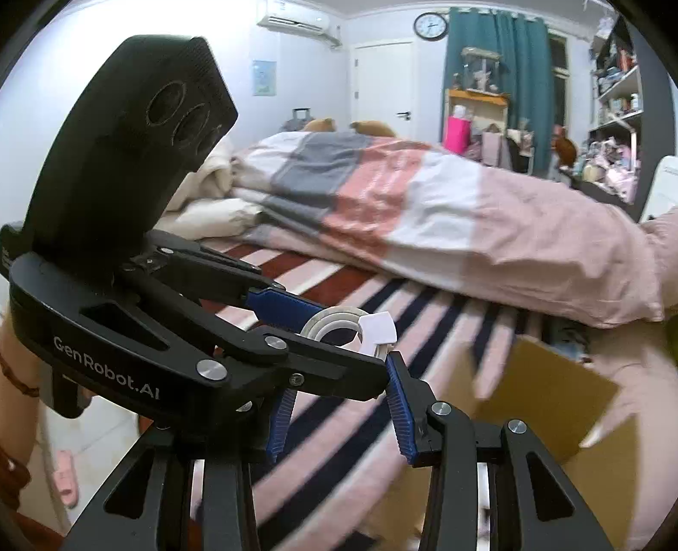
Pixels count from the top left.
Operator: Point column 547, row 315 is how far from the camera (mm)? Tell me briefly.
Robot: Around 443 mm.
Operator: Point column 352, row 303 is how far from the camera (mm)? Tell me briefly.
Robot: Around 486 mm.
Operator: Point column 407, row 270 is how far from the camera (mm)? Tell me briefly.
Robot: Around 517 mm.
